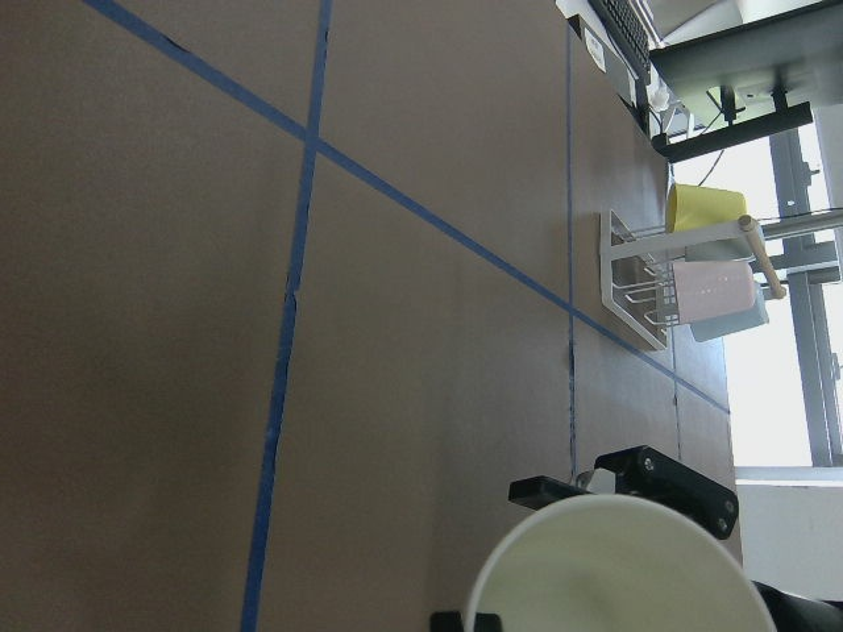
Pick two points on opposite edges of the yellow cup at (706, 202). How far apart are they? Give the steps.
Physical size ≈ 4.7 cm
Opposite edges: (706, 187), (706, 225)
Apparent size = 225 − 187 = 38 px
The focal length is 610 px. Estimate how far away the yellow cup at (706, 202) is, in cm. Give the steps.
Distance = focal length × physical size / apparent size = 610 × 4.7 / 38 = 75.4 cm
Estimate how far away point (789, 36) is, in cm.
94.3
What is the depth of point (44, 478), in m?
0.240
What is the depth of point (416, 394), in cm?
43.9
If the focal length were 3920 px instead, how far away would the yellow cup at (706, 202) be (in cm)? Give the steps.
Distance = focal length × physical size / apparent size = 3920 × 4.7 / 38 = 484.8 cm
